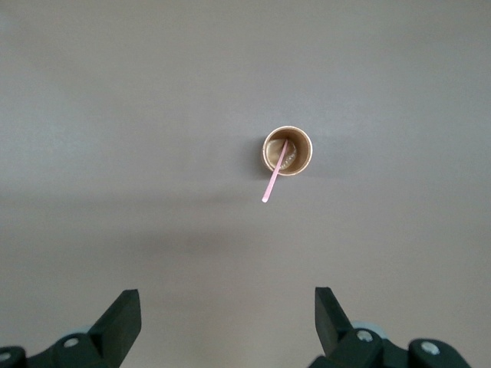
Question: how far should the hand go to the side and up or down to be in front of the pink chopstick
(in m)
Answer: Right by 0.073 meters and up by 0.061 meters

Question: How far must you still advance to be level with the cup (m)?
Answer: About 0.376 meters

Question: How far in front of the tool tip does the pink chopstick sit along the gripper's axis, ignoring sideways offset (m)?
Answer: About 0.373 meters

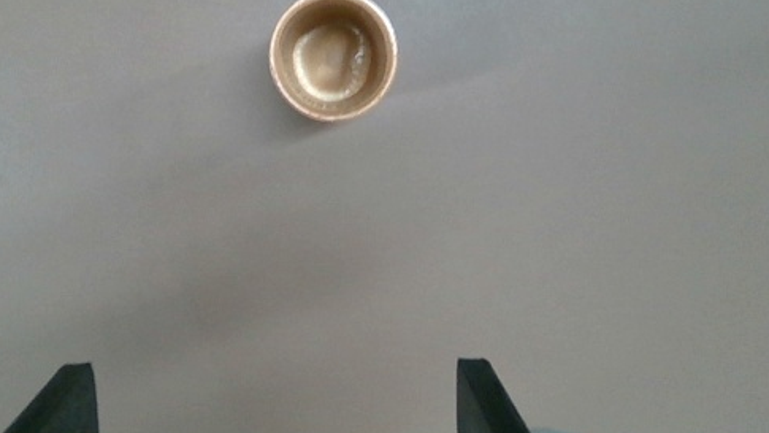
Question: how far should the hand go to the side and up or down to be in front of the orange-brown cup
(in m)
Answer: Right by 0.027 meters and up by 0.099 meters

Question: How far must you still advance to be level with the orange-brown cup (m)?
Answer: About 0.347 meters

